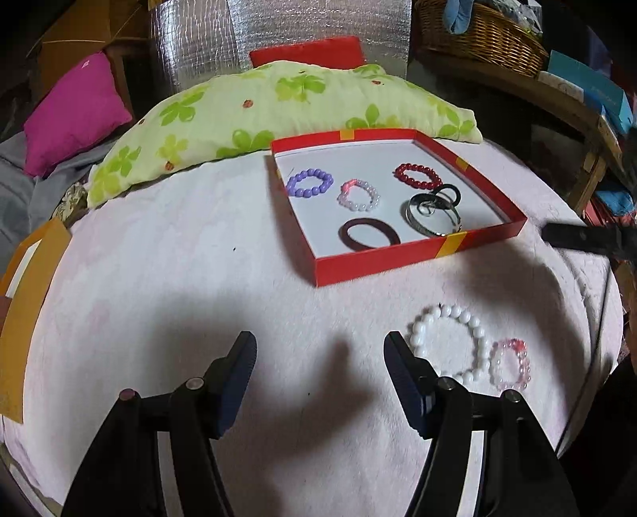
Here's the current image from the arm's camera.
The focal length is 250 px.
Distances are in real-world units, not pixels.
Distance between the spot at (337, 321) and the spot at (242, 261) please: Around 10.4 cm, point to point.
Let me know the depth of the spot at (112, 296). 18.9 cm or so.
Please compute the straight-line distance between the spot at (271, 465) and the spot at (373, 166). 34.6 cm or so.
